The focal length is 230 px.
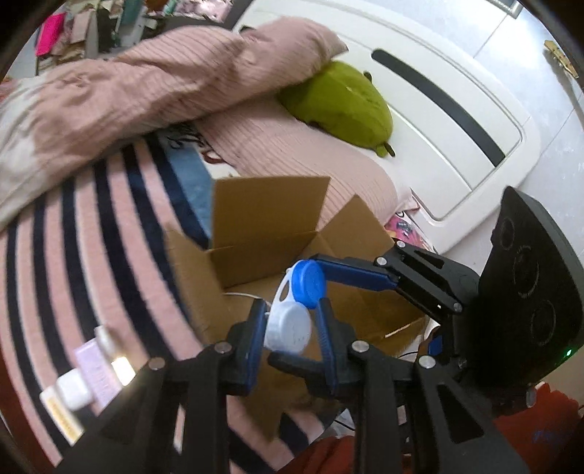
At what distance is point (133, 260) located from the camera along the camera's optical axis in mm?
248

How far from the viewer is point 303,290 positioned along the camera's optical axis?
4.58 inches

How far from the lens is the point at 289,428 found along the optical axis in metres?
0.215

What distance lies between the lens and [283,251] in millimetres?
273

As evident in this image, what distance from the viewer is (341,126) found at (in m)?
0.504

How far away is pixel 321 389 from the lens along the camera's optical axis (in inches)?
3.31

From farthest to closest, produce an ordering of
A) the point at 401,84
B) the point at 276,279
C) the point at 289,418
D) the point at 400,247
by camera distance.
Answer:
1. the point at 401,84
2. the point at 276,279
3. the point at 289,418
4. the point at 400,247

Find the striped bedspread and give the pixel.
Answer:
(91, 255)

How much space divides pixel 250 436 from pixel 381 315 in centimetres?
21.0

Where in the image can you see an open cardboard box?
(255, 263)

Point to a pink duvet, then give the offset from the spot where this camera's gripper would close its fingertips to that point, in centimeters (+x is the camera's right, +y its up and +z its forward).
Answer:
(145, 84), offset (-24.3, 30.8, 10.9)

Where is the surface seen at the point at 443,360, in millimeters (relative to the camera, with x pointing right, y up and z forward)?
(91, -67, 98)

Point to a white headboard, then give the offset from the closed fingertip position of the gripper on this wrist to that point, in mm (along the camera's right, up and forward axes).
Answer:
[456, 153], offset (469, 300, 337)

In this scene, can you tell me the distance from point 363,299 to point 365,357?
171 millimetres

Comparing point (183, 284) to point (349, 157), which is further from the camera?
point (349, 157)

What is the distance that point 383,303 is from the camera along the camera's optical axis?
0.705 ft

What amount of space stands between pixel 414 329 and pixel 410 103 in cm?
65.1

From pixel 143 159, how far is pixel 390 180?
54.2 cm

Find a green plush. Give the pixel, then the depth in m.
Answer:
[339,106], 0.465 m

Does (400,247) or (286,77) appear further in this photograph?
(286,77)

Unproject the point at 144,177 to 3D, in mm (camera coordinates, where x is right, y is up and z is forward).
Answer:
(-265, 126, 327)

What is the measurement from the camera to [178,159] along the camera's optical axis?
38.7cm
